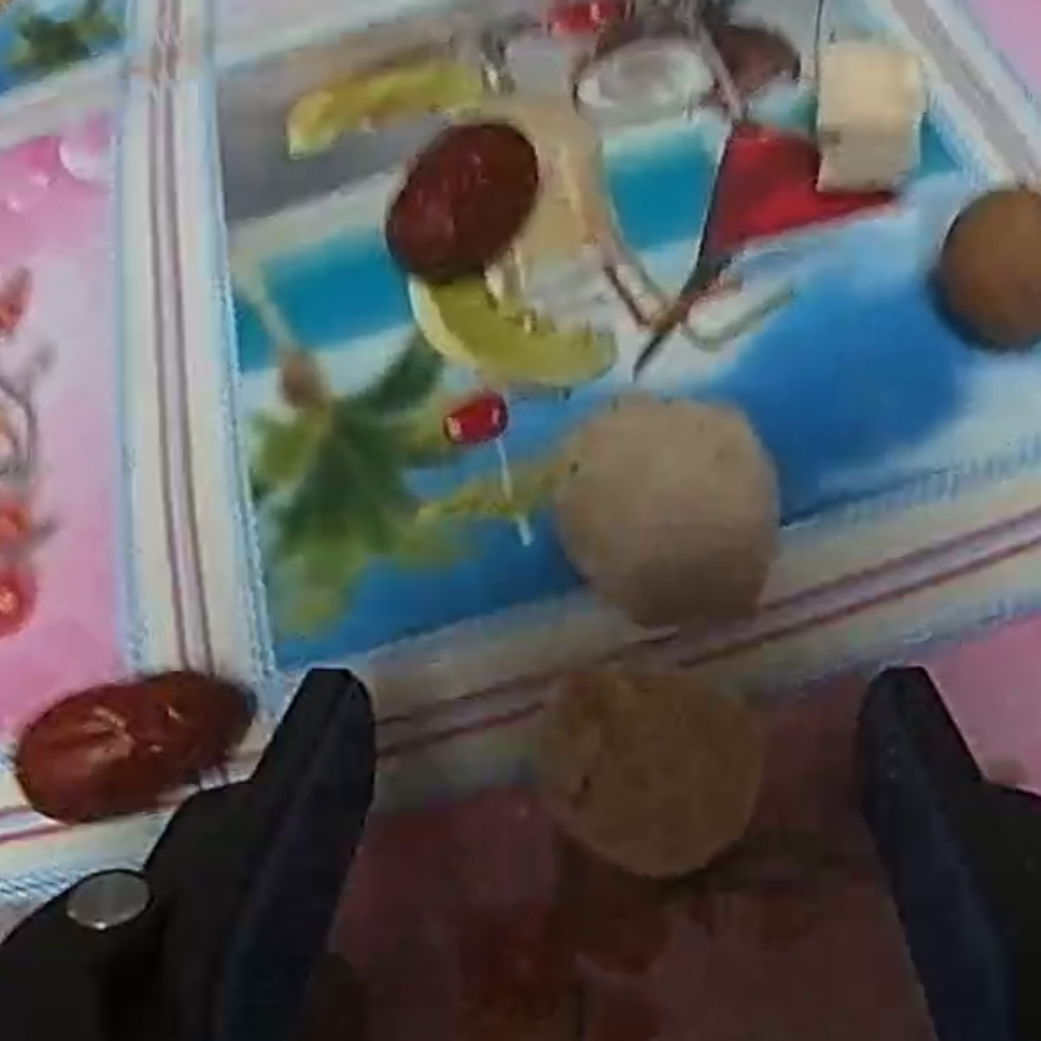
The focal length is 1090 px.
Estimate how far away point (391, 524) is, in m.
0.149
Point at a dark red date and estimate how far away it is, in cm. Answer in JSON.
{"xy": [131, 742], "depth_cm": 12.2}
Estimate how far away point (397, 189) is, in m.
0.165
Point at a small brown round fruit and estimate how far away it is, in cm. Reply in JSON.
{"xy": [1008, 261], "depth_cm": 14.2}
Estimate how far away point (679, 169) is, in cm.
17.8
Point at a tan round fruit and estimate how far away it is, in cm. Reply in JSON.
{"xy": [650, 767], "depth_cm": 11.5}
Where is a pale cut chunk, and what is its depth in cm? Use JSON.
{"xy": [869, 113], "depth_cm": 15.6}
